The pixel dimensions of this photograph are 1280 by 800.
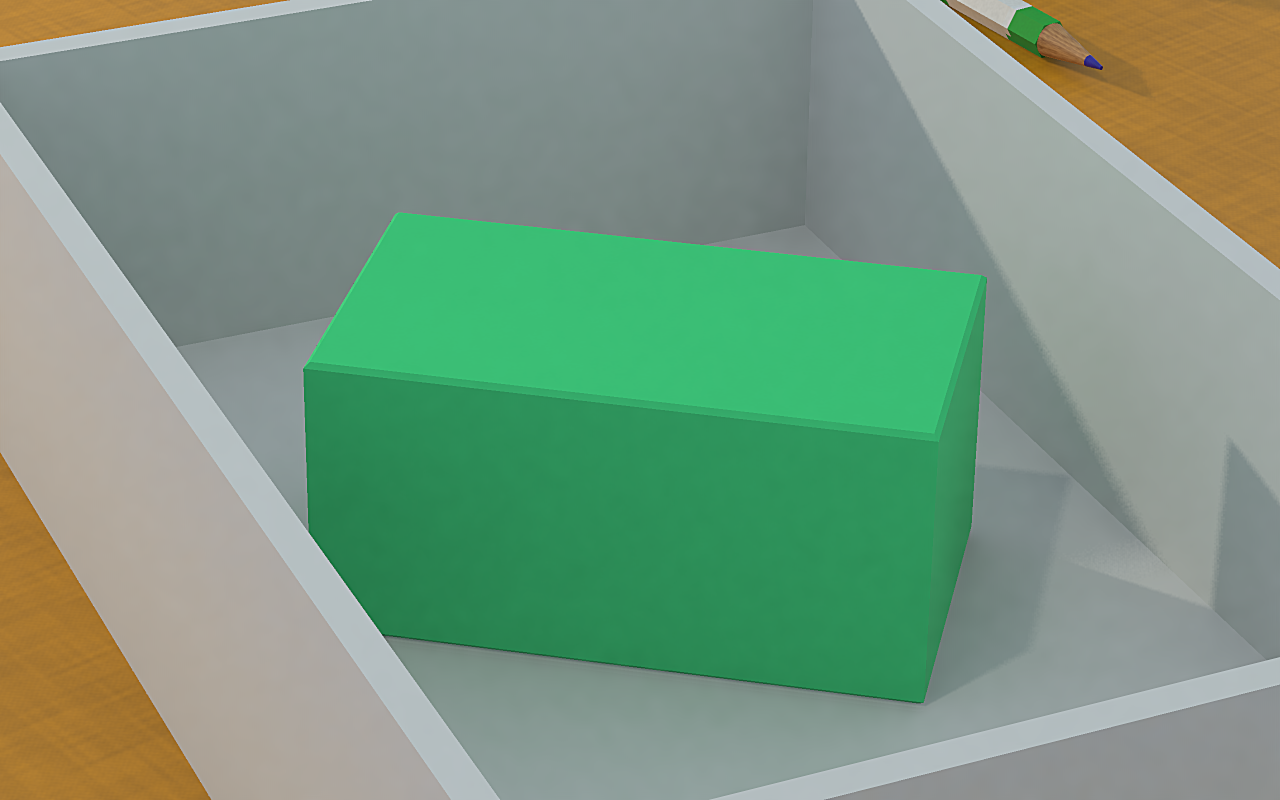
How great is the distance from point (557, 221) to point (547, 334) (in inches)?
5.54

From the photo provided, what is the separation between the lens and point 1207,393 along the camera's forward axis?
0.739 meters

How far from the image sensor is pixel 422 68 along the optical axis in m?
0.832

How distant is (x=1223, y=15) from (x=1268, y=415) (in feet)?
0.996

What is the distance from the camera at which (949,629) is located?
745 millimetres

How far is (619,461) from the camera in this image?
711mm

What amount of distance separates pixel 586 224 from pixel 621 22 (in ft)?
0.156

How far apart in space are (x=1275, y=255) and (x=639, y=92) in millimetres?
150

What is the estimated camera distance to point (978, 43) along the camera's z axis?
80.4 cm

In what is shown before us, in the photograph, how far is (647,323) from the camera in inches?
28.73

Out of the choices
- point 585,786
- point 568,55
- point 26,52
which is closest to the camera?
point 585,786

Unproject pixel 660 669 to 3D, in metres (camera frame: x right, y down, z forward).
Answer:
(0.004, 0.050, 0.731)

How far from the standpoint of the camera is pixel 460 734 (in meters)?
0.713

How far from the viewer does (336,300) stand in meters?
0.849

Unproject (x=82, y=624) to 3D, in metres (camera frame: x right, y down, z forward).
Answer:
(-0.105, 0.042, 0.748)

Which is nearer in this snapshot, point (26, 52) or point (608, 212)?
point (26, 52)

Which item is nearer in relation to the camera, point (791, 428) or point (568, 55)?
point (791, 428)
